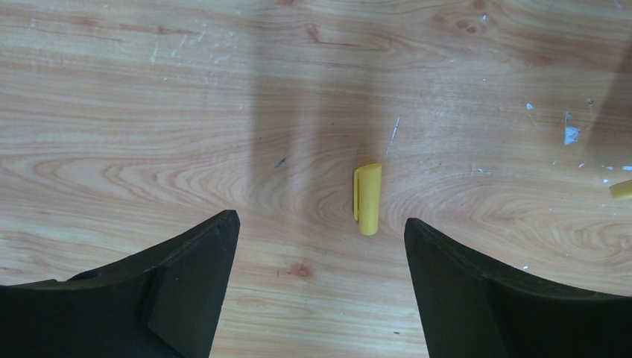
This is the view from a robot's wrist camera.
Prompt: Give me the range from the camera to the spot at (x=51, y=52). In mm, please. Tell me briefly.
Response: Close to 165 millimetres.

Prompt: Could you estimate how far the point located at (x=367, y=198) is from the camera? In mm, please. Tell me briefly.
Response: Roughly 178 millimetres from the viewpoint.

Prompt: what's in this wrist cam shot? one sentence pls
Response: A light wood-grain surface with a small yellow piece near the middle, another bit of yellow at the right edge, some bluish-white specks, and dark gripper fingers at the bottom.

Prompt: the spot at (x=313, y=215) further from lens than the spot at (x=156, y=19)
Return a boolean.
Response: true

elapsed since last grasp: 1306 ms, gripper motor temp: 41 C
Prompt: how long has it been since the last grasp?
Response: It has been 1306 ms since the last grasp.

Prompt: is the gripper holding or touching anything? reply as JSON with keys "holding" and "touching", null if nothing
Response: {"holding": null, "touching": null}

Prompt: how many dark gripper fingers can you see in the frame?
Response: There are two dark gripper fingers visible.

